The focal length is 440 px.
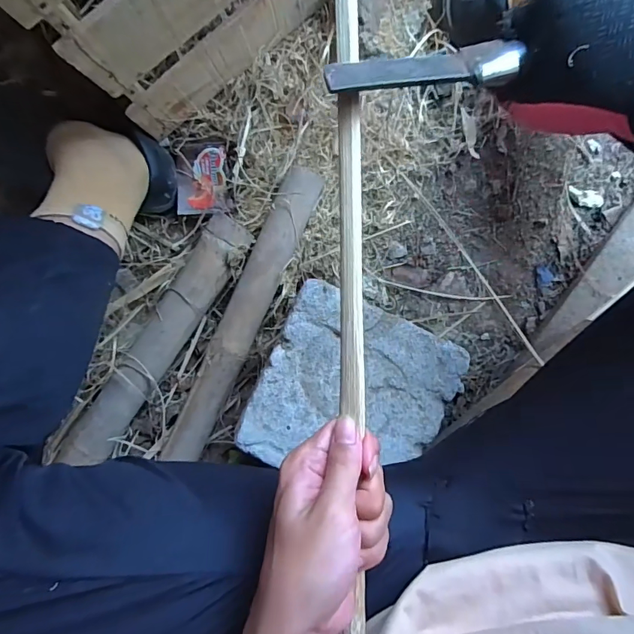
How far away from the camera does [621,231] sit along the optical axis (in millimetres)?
516

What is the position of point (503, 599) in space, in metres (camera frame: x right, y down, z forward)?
(0.119, 0.180, 0.280)

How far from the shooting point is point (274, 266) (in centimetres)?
52.1

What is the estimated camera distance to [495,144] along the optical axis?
0.529m

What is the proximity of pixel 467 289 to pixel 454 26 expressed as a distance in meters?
0.295

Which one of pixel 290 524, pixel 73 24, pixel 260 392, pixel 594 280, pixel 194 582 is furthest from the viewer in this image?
pixel 594 280

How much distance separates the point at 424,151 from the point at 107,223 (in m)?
0.366

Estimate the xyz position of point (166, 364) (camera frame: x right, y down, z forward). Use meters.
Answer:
(-0.185, 0.058, 0.540)

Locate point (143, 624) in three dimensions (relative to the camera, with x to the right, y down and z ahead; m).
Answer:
(-0.101, 0.178, 0.254)

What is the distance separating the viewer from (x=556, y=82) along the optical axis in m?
0.260

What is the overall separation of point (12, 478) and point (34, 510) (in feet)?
0.088

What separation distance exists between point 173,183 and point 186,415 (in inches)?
11.15

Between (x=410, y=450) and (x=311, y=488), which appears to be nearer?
(x=311, y=488)

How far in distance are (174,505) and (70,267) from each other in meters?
0.211

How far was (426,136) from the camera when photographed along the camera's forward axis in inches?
20.72

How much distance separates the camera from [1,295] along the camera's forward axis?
0.328m

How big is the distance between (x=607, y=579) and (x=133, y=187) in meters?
0.522

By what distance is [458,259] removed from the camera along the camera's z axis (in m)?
0.546

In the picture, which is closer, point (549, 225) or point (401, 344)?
point (401, 344)

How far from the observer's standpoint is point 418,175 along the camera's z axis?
53.2 cm

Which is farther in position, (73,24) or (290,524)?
(73,24)

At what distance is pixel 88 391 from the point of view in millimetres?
544

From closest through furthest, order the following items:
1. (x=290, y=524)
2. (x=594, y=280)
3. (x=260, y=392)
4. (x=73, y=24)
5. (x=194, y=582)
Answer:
(x=290, y=524)
(x=194, y=582)
(x=73, y=24)
(x=260, y=392)
(x=594, y=280)
